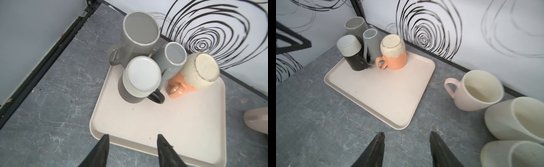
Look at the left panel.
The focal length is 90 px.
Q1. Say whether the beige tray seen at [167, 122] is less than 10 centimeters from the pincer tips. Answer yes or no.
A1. No

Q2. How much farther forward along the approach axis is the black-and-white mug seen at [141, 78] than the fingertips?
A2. 9.5 centimeters

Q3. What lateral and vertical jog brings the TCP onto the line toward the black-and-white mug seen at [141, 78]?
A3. 1.7 centimeters to the right; 2.2 centimeters up

